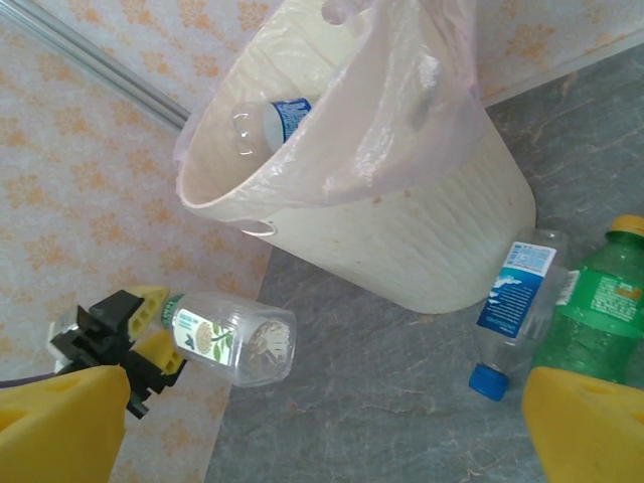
From the viewpoint of this photo, the surface at column 534, row 76 is 53 cm away.
From where the picture was taken, the blue-capped bottle at column 513, row 312 is about 34 cm away.
Relative to the camera, the green bottle at column 599, row 312 sits at a depth of 29 cm.
From the lens, the surface at column 19, row 301 is about 56 cm away.
The distance separating the green bottle at column 599, row 312 and the surface at column 312, row 209 is roughly 23 cm.
